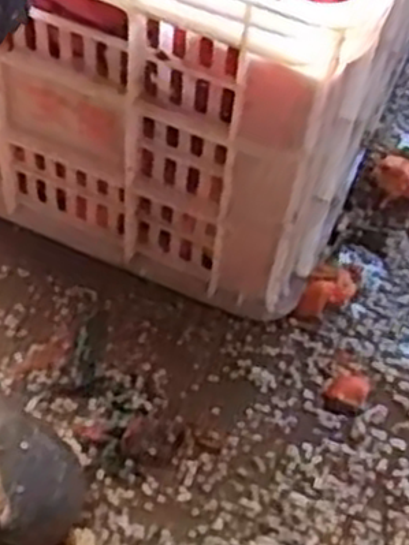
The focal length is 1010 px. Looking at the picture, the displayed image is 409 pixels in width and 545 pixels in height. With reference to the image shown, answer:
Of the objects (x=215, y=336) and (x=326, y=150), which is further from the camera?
(x=215, y=336)

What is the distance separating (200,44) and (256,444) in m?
0.261

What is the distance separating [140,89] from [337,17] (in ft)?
0.474

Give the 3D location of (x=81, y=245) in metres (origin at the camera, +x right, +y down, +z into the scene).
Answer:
(-0.087, -0.020, 0.716)

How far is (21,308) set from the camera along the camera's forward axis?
0.696m

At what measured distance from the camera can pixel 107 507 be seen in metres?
0.621

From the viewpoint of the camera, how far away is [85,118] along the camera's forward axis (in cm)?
61.5

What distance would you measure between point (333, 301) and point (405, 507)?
14.3cm

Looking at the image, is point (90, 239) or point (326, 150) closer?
point (326, 150)

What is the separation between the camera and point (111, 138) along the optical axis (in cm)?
61.9

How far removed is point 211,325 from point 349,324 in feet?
0.307

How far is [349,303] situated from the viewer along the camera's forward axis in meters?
0.698

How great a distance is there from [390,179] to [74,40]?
0.287 metres

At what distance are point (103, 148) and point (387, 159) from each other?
0.758 feet

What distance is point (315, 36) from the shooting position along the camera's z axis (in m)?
0.475

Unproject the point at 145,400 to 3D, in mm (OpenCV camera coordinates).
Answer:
(-38, 81, 657)

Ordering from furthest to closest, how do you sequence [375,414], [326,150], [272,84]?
1. [375,414]
2. [326,150]
3. [272,84]

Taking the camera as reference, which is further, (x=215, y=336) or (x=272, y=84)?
(x=215, y=336)

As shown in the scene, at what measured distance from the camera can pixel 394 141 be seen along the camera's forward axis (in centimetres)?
78.5

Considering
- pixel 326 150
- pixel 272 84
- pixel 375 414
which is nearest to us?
pixel 272 84

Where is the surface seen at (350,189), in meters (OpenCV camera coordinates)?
(0.109, -0.062, 0.749)

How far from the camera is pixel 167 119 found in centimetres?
56.7

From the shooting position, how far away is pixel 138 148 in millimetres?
611
